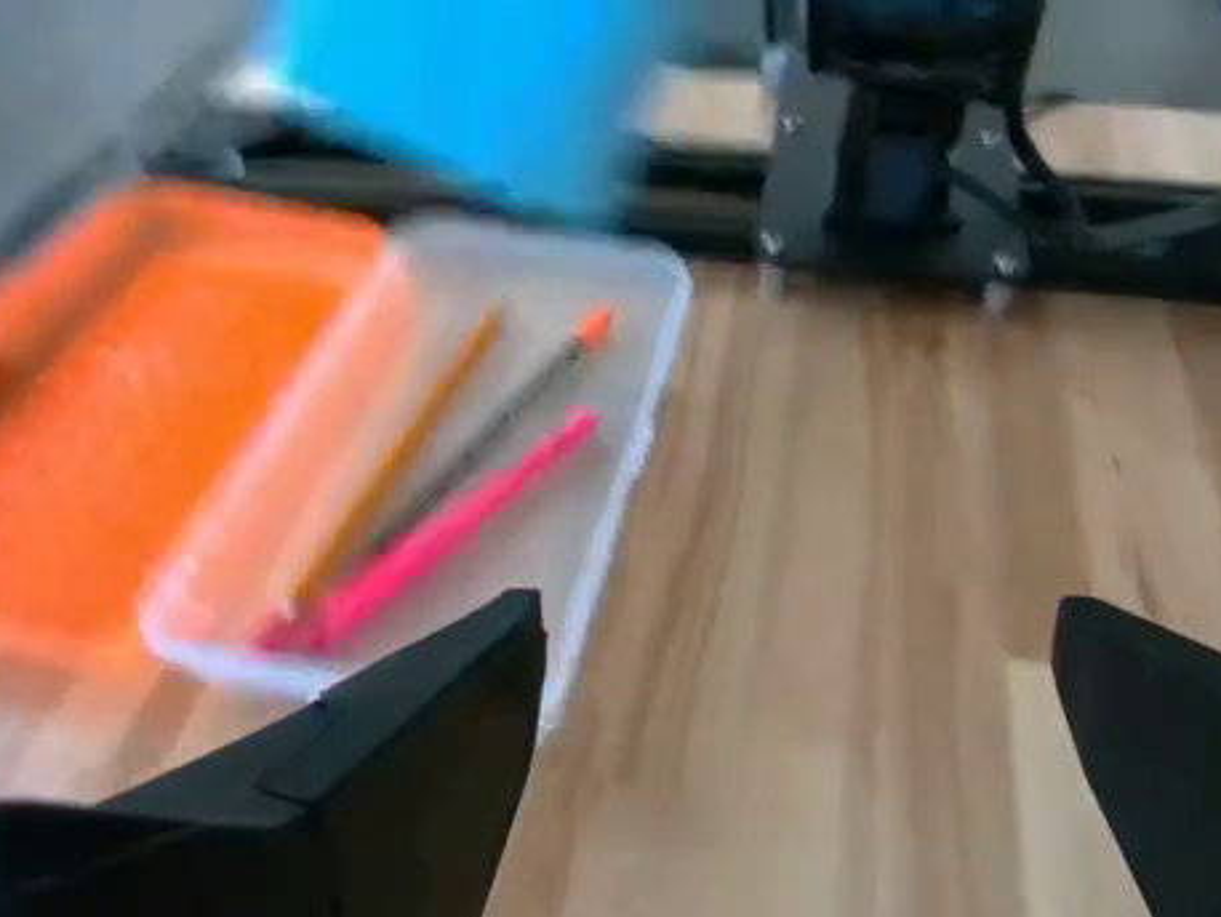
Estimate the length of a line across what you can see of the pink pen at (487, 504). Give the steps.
Physical span: about 14.2 cm
Endpoints: (283, 649), (599, 426)
Apparent span = sqrt((599 - 283)^2 + (649 - 426)^2) = 387 px
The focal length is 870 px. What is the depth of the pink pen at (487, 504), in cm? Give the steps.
Depth = focal length * physical span / apparent span = 870 * 14.2 / 387 = 31.9 cm
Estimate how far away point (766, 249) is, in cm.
40.2
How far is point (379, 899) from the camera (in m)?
0.065
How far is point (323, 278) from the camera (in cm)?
40.6
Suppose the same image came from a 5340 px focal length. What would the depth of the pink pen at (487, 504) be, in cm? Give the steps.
Depth = focal length * physical span / apparent span = 5340 * 14.2 / 387 = 195.9 cm
